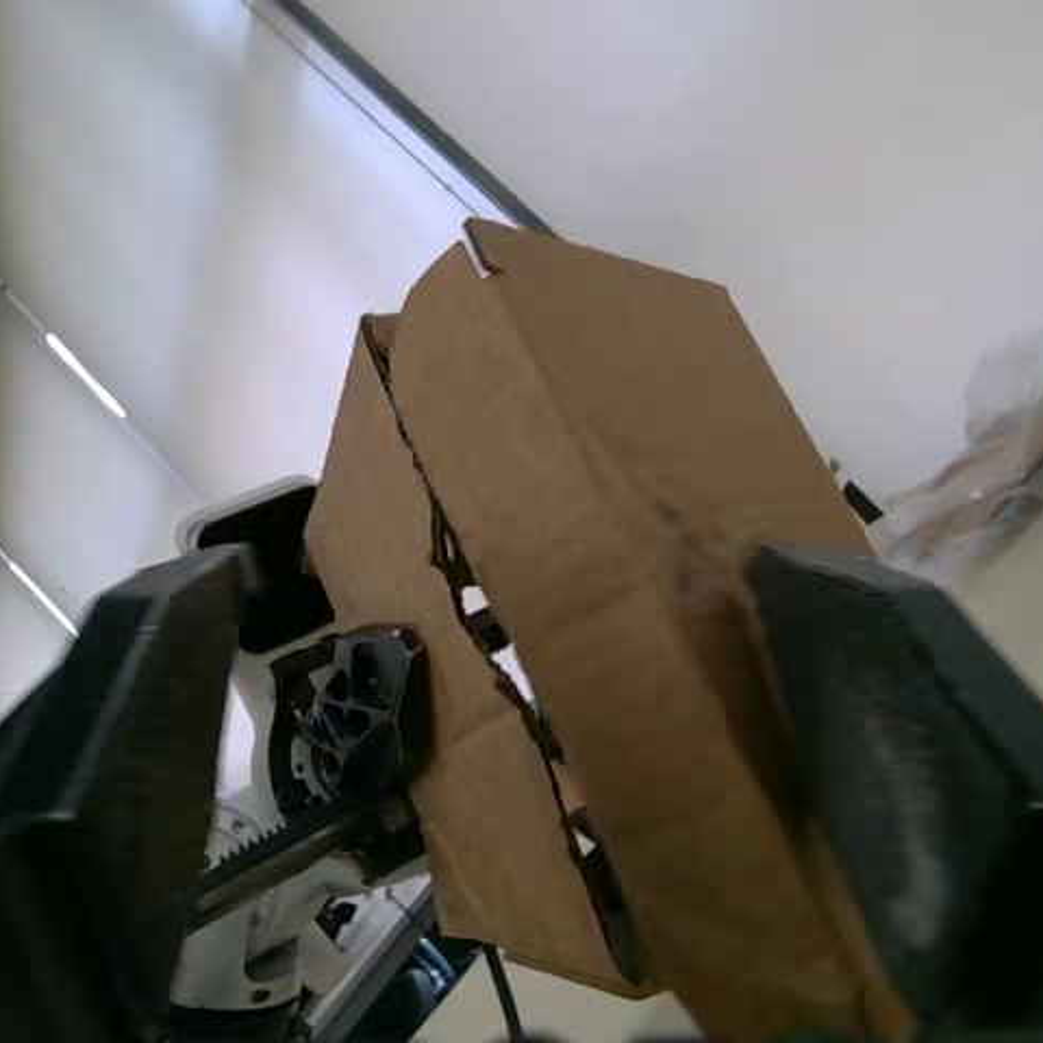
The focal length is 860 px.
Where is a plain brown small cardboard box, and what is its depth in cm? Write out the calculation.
Position in the image: (589, 407)
Edges: (559, 242), (628, 989)
Size in pixels = √((628 − 559)² + (989 − 242)²) = 750 px
Physical size ≈ 9.7 cm
Depth = focal length × physical size ÷ size in pixels = 860 × 9.7 ÷ 750 = 11.1 cm
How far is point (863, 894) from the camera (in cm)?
7.4
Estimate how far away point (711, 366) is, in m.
0.132
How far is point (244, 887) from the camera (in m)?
0.178
